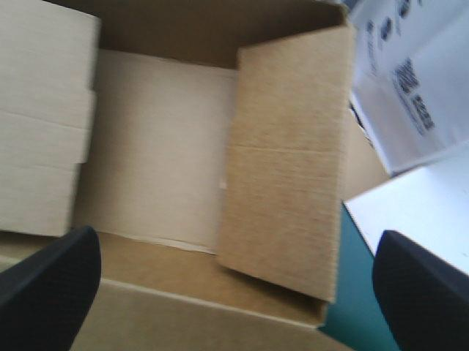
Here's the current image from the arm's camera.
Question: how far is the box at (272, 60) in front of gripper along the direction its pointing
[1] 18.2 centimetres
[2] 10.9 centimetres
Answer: [1] 18.2 centimetres

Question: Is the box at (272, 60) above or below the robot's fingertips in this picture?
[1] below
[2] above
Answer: [2] above

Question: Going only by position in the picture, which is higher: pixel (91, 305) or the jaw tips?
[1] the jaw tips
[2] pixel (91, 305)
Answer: [1] the jaw tips

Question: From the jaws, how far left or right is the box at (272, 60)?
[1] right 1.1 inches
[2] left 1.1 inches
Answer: [1] right 1.1 inches

